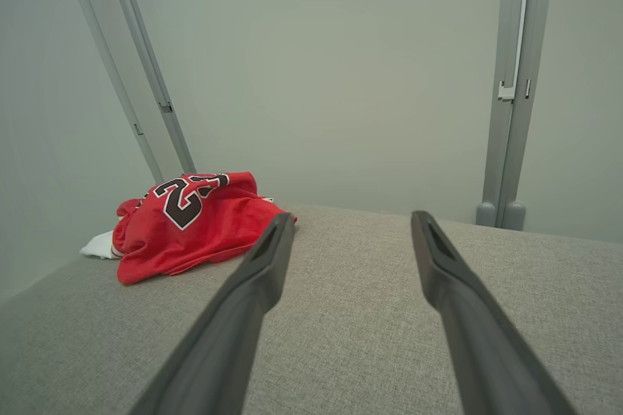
Query: The garment at (191,225): how long?
Result: about 204 mm
Query: Checking: how far is the garment at (191,225) from my camera right now?
Result: about 337 mm
Query: How wide does the garment at (191,225) measure?
Result: about 106 mm
